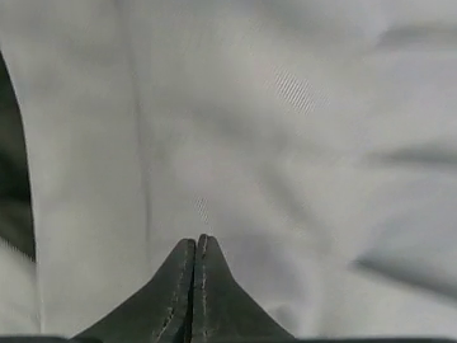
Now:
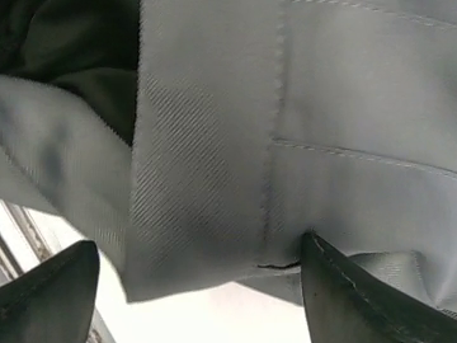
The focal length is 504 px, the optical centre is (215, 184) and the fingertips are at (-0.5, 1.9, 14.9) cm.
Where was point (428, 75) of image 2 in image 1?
[257, 180]
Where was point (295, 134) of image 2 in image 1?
[163, 235]
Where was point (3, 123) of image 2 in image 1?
out of view
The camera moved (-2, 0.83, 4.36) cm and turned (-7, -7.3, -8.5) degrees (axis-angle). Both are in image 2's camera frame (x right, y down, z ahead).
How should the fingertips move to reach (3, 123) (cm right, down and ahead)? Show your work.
In image 1: out of view, so can't triangulate
Depth ≈ 14.4 cm
Right of the camera = (x - centre x) * depth / focal length = (3 - 215) * 14.4 / 504 = -6.1 cm
Down from the camera = (y - centre y) * depth / focal length = (123 - 184) * 14.4 / 504 = -1.7 cm
Offset = (right, down, depth) - fingertips = (-6.1, -1.7, 14.4) - (-0.5, 1.9, 14.9) = (-5.6, -3.6, -0.5) cm
Would closing now pinch that exact spot? no
